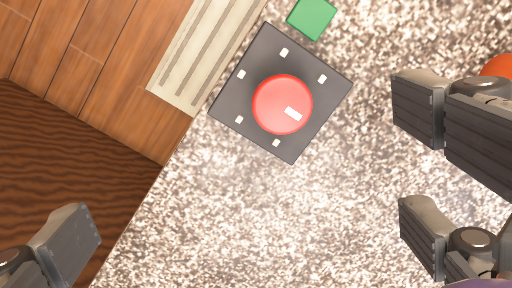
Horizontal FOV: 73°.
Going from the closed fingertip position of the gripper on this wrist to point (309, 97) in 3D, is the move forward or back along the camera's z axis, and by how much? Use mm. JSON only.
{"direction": "forward", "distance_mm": 167}

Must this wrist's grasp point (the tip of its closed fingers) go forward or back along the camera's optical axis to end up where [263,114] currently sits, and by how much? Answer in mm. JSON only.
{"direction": "forward", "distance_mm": 171}

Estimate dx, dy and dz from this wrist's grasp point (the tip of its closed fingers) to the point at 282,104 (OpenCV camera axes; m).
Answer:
(0.030, -0.056, 0.168)

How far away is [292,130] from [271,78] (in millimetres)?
52

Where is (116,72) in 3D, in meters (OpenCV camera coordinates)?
(-0.494, -0.253, 1.226)

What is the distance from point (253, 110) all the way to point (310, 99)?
53 mm

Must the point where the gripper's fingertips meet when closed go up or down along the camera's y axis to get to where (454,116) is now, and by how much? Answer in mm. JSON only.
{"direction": "up", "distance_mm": 28}

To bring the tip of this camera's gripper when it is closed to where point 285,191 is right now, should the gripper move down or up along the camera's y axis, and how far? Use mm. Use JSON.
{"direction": "down", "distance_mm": 34}

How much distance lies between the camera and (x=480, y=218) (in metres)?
0.410

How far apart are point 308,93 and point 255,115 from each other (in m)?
0.052

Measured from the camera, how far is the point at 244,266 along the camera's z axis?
0.427 meters

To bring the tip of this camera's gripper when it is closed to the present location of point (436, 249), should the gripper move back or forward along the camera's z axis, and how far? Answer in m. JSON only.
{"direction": "back", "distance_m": 0.023}

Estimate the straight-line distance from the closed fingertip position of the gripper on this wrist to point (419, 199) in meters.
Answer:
0.073

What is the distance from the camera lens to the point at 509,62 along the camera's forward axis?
0.321m

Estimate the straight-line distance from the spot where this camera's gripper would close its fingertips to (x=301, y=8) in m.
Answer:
0.225

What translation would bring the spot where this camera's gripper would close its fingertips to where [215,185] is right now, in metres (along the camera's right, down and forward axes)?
(-0.040, 0.026, 0.242)

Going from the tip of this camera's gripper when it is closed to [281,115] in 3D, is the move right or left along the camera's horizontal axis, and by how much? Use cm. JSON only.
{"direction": "right", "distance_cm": 2.9}

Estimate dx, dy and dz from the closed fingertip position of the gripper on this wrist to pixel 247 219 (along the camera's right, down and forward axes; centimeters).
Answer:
(-0.4, 6.8, 25.8)

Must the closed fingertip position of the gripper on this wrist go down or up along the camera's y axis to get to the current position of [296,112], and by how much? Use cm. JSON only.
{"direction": "up", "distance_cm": 4.9}

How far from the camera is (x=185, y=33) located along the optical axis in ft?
3.834
